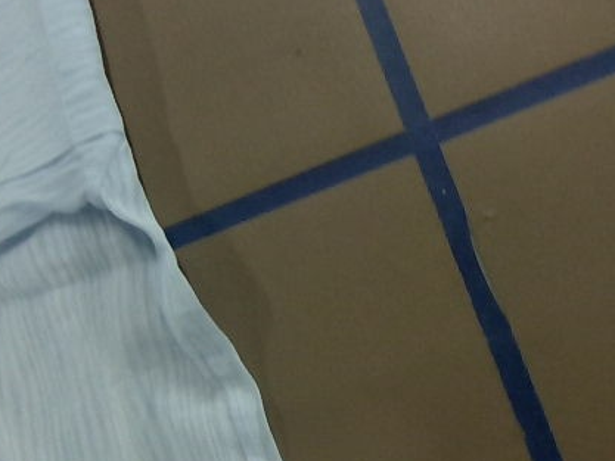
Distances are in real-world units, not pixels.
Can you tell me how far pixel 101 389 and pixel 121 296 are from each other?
0.124 ft

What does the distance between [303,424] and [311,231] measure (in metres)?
0.072

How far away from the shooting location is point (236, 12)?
280 mm

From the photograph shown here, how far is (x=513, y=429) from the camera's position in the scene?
0.773ft

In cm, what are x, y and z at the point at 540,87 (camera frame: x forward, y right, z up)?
(24.5, 8.5, 5.2)

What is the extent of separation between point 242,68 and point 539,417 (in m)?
0.173

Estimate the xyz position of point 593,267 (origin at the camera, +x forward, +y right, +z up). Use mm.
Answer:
(234, 100, -13)

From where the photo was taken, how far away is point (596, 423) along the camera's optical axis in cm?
22.9

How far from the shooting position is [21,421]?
0.931ft

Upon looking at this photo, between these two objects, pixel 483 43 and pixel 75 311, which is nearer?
pixel 483 43

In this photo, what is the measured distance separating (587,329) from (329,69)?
0.136 m

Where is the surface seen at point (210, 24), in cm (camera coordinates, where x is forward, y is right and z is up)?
(28.2, -4.0, 8.5)

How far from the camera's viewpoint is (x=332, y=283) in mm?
258

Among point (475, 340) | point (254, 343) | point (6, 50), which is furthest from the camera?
point (6, 50)

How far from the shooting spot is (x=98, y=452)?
0.274 meters

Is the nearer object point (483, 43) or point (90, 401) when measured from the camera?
point (483, 43)

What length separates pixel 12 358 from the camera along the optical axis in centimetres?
28.8

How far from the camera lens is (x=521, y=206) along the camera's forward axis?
24.2 centimetres

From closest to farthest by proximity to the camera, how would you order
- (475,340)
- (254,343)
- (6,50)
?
(475,340) < (254,343) < (6,50)

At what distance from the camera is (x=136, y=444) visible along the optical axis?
27.0cm

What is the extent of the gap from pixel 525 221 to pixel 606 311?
0.135 ft

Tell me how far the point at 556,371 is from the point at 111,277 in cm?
17.4
